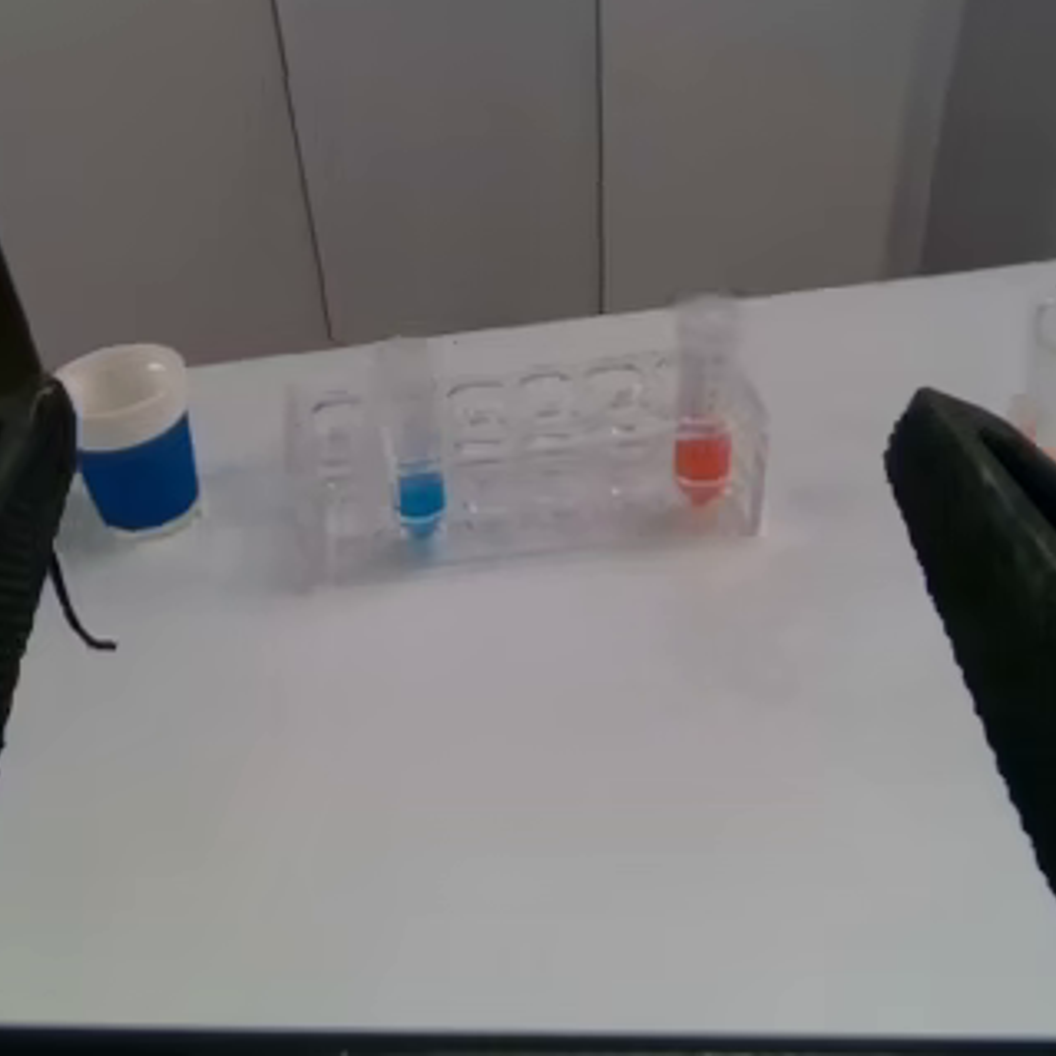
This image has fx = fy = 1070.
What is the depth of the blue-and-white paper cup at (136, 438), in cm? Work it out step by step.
Real size: about 10.6 cm
Edge pixels: (116, 349), (158, 532)
Size in pixels = sqrt((158 - 116)^2 + (532 - 349)^2) = 188 px
Depth = focal length * real size / size in pixels = 1070 * 10.6 / 188 = 60.3 cm
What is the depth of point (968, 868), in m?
0.391
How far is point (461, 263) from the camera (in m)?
1.484
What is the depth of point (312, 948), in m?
0.400
